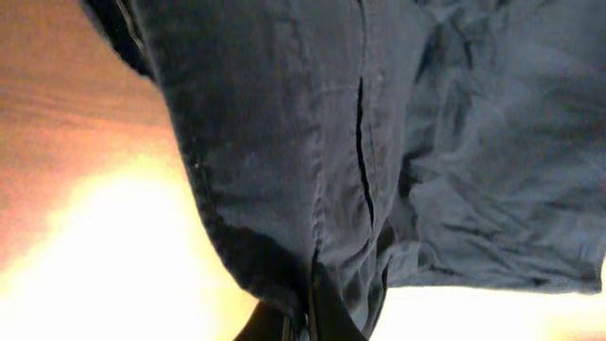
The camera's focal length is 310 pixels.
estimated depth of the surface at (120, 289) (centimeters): 35.2
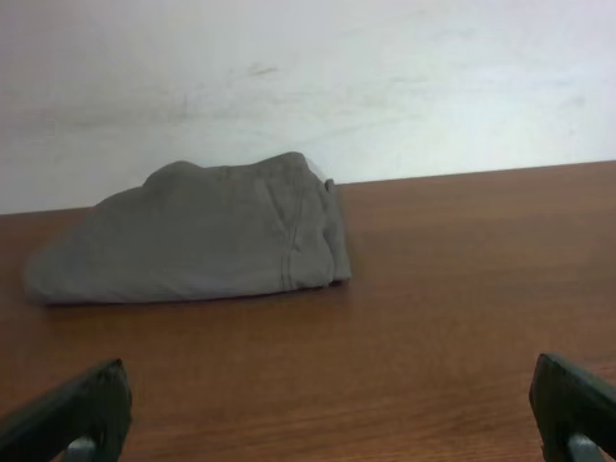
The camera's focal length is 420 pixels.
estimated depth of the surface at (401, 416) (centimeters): 28.0
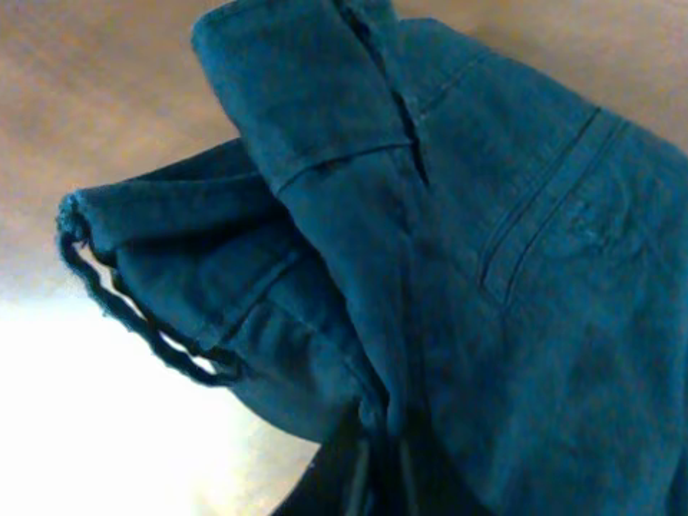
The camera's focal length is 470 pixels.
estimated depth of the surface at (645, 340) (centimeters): 20.5
